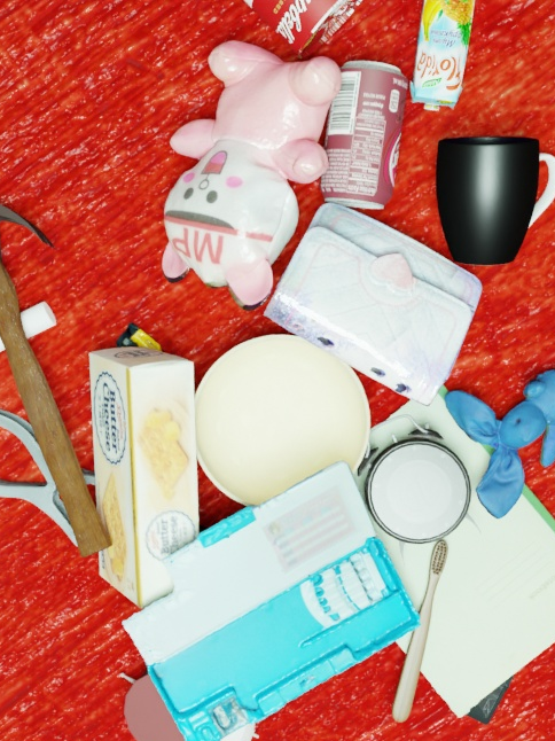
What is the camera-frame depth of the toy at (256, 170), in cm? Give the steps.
Opposite edges: (333, 60), (239, 305)
Real size across the view ≈ 22.0 cm
Size in the image = sqrt((333 - 239)^2 + (305 - 60)^2) = 262 px
Focal length ≈ 1050 px
Depth = focal length * real size / size in the image = 1050 * 22.0 / 262 = 88.2 cm
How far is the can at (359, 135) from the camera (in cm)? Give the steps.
Opposite edges: (375, 61), (352, 206)
Real size across the view ≈ 12.5 cm
Size in the image = sqrt((375 - 352)^2 + (206 - 61)^2) = 147 px
Depth = focal length * real size / size in the image = 1050 * 12.5 / 147 = 89.3 cm
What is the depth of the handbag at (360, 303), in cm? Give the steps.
Opposite edges: (293, 252), (462, 346)
Real size across the view ≈ 16.0 cm
Size in the image = sqrt((462 - 293)^2 + (346 - 252)^2) = 193 px
Depth = focal length * real size / size in the image = 1050 * 16.0 / 193 = 87.0 cm
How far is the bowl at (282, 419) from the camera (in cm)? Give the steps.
Opposite edges: (195, 419), (370, 419)
Real size across the view ≈ 15.2 cm
Size in the image = 370 - 195 = 175 px
Depth = focal length * real size / size in the image = 1050 * 15.2 / 175 = 91.2 cm
